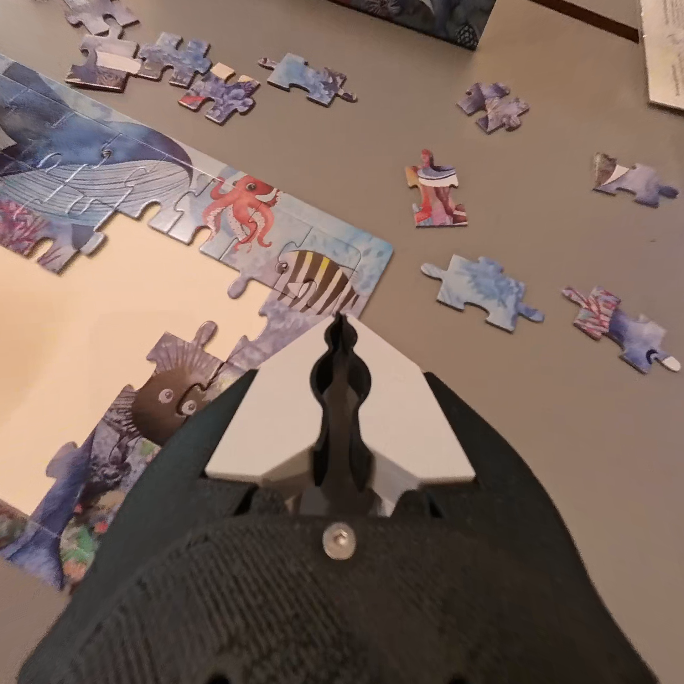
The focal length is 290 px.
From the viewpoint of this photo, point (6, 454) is 13 centimeters away.
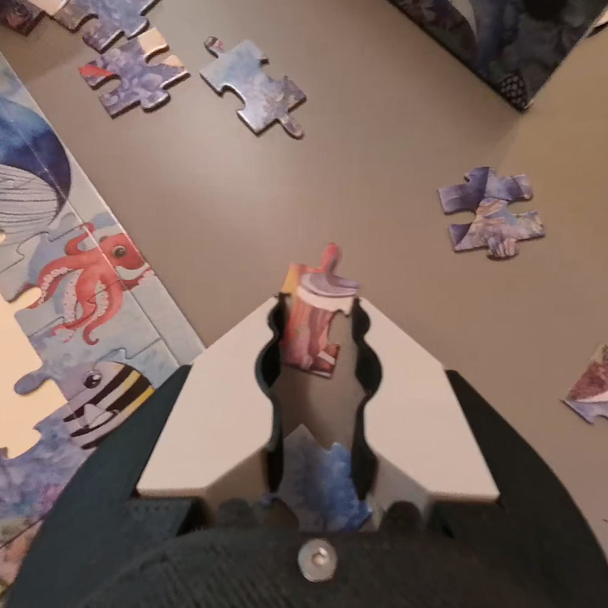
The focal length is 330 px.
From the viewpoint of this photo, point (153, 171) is 18 centimeters away.
